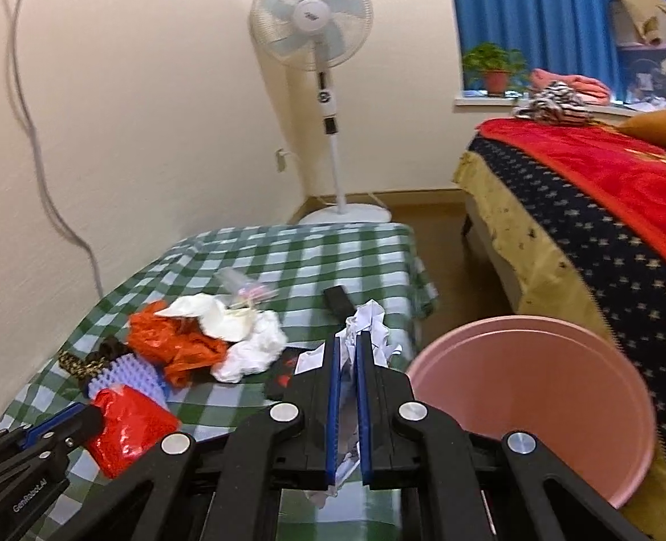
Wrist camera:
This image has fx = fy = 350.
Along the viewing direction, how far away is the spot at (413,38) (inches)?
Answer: 49.1 in.
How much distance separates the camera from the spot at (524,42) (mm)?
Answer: 1596 mm.
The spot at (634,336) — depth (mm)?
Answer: 244 mm.
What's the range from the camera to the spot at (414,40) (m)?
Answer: 1.252 m.
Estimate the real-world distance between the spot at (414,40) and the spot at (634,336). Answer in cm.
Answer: 146.4 cm.
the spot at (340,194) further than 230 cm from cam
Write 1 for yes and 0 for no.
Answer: 0
